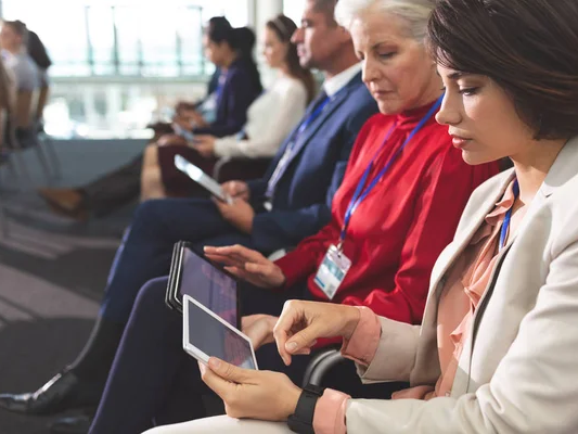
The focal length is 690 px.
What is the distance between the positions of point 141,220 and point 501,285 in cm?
153

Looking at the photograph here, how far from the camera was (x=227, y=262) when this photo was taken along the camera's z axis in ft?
5.54

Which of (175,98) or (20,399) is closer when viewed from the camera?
(20,399)

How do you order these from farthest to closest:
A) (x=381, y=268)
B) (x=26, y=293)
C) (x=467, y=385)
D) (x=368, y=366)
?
1. (x=26, y=293)
2. (x=381, y=268)
3. (x=368, y=366)
4. (x=467, y=385)

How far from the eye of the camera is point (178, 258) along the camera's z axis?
1277mm

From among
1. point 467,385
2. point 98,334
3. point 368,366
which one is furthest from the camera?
point 98,334

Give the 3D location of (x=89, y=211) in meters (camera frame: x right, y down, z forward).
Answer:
(-1.19, -0.04, 4.13)

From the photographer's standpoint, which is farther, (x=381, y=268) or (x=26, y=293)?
(x=26, y=293)

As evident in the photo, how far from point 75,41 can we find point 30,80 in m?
2.55

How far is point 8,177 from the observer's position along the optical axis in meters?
5.77

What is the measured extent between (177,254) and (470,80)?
0.64 meters

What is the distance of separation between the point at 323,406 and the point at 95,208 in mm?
3396

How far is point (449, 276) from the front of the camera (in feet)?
3.66

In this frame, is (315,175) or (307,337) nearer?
(307,337)

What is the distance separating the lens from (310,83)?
133 inches

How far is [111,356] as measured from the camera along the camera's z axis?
1.89 m

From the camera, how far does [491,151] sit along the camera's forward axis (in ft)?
3.13

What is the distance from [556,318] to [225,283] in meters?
0.73

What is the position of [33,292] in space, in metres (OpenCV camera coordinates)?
(-1.21, 0.36, 3.27)

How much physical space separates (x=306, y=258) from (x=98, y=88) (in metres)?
6.33

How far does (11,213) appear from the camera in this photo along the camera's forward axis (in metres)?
4.70

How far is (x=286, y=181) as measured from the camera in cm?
223

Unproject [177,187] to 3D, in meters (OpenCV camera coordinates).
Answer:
(-0.55, -0.15, 3.39)
